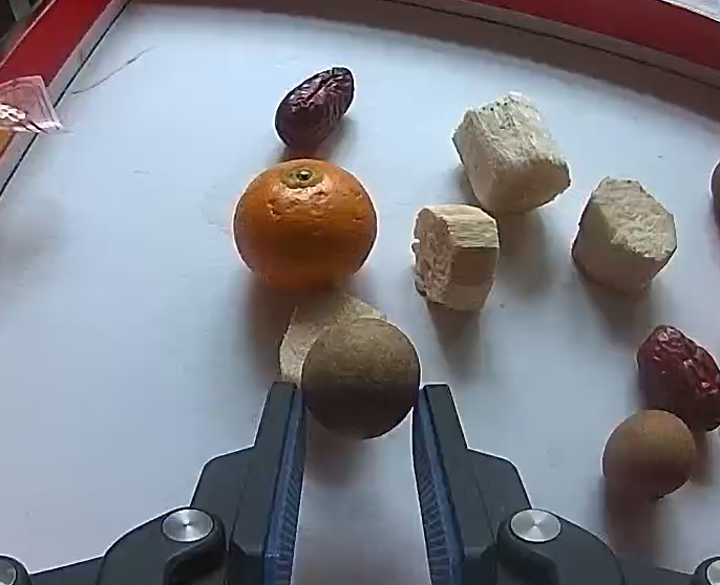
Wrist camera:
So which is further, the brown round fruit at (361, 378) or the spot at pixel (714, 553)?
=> The spot at pixel (714, 553).
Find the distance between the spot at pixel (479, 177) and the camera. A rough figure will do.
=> 0.17 m.
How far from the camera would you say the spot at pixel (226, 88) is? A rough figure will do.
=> 0.20 m.
